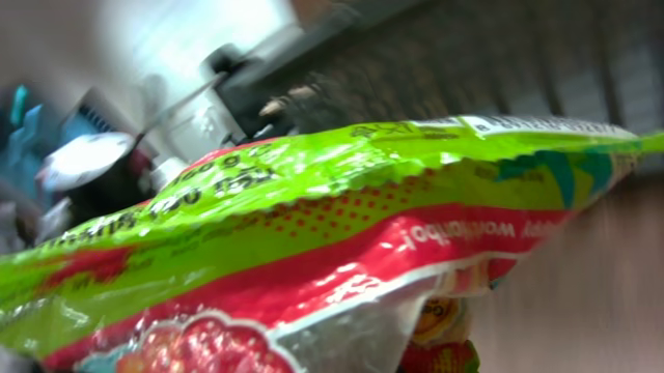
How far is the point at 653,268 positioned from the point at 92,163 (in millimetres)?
453

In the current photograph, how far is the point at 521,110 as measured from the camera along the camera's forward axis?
292 millimetres

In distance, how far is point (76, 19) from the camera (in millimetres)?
2665

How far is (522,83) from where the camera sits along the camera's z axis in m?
0.275

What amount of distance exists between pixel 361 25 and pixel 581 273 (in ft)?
0.941

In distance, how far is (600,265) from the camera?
29.1 cm

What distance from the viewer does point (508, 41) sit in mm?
253

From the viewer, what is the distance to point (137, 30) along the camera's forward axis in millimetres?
2604

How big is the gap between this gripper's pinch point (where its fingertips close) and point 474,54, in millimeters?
251

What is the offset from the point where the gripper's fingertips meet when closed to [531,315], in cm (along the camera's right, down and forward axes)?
(17.7, 7.9, 19.7)

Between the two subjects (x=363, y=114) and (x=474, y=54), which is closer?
(x=474, y=54)

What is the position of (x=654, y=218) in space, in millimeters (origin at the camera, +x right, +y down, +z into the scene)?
(288, 29, 295)

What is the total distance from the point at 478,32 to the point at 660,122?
0.165 metres

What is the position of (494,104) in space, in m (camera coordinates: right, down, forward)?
(0.146, -0.072, 0.295)

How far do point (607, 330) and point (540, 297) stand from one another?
51 mm

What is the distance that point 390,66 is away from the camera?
29.5 centimetres

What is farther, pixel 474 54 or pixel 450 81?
pixel 450 81

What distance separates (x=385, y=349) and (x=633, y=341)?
288mm

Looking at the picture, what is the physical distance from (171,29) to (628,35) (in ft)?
9.389

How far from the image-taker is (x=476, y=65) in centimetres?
27.4

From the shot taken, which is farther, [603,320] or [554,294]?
[554,294]

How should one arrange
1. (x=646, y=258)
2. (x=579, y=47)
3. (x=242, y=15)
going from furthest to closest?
(x=242, y=15)
(x=646, y=258)
(x=579, y=47)

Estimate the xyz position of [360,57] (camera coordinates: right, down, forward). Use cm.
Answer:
(2.8, -11.2, 29.5)

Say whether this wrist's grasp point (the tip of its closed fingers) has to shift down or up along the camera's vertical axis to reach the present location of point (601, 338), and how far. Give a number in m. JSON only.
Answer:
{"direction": "down", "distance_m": 0.081}

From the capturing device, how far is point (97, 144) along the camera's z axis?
285 millimetres

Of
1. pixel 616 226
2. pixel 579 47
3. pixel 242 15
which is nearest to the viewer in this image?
pixel 579 47

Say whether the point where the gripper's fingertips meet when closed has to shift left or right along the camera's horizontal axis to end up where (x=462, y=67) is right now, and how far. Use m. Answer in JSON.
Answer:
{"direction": "right", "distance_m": 0.111}
